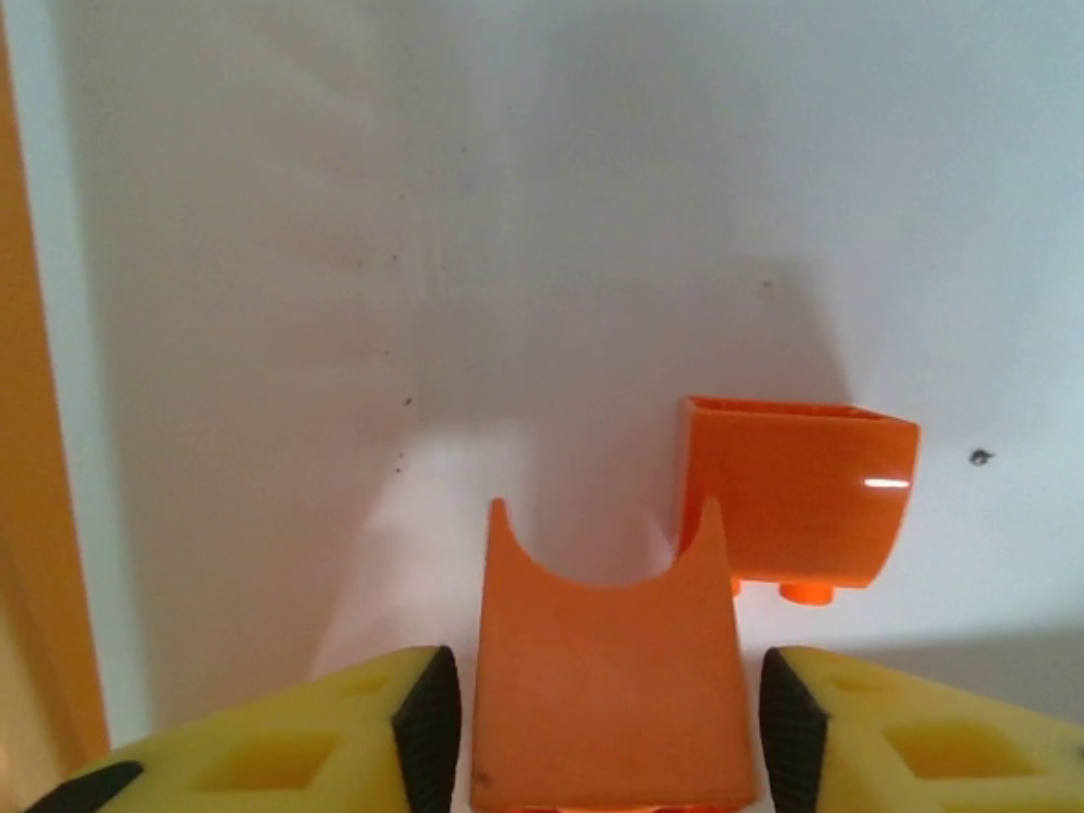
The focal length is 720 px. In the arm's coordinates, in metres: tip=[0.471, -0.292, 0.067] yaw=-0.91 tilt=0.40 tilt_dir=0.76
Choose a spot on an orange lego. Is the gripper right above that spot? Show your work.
Orange lego: at (609, 694)
Where the gripper would land: (609, 680)
Gap right in the picture: about 0.000 m
Gap up in the picture: about 0.002 m
Picture right, in the arm's axes = (cos(yaw), sin(yaw)) = (cos(-0.91), sin(-0.91)) = (0.614, -0.790)
Picture up, in the arm's axes = (-sin(yaw), cos(yaw)) = (0.790, 0.614)
Move = gap right * picture right + gap up * picture up = 0.000 * (0.614, -0.790) + 0.002 * (0.790, 0.614) = (0.002, 0.001) m
Goal = tip + move = (0.471, -0.292) + (0.002, 0.001) = (0.473, -0.291) m
Distance to move = sqrt(0.002^2 + 0.001^2) = 0.002 m
Lined up (within 0.02 m)? 0.002 < 0.02, so yes
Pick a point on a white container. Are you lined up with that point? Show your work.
White container: at (553, 214)
Where the gripper would land: (609, 680)
Gap right in the picture: about -0.010 m
Gap up in the picture: about 0.069 m
Picture right, in the arm's axes = (cos(yaw), sin(yaw)) = (cos(-0.91), sin(-0.91)) = (0.614, -0.790)
Picture up, in the arm's axes = (-sin(yaw), cos(yaw)) = (0.790, 0.614)
Move = gap right * picture right + gap up * picture up = -0.010 * (0.614, -0.790) + 0.069 * (0.790, 0.614) = (0.048, 0.050) m
Goal = tip + move = (0.471, -0.292) + (0.048, 0.050) = (0.519, -0.242) m
Distance to move = sqrt(0.048^2 + 0.050^2) = 0.069 m
Lined up (within 0.02 m)? 0.069 >= 0.02, so no
